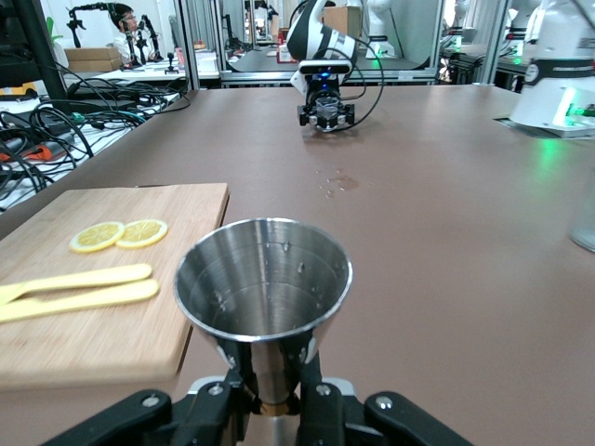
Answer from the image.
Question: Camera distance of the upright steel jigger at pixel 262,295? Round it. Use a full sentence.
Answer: The upright steel jigger at pixel 262,295 lies at roughly 5 inches from the camera.

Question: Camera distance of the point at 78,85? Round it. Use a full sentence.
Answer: The point at 78,85 lies at roughly 45 inches from the camera.

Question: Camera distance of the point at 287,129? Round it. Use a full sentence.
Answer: The point at 287,129 lies at roughly 35 inches from the camera.

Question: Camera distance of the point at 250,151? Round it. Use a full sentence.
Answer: The point at 250,151 lies at roughly 29 inches from the camera.

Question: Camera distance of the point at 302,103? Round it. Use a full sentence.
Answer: The point at 302,103 lies at roughly 46 inches from the camera.

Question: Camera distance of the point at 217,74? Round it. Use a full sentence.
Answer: The point at 217,74 lies at roughly 77 inches from the camera.

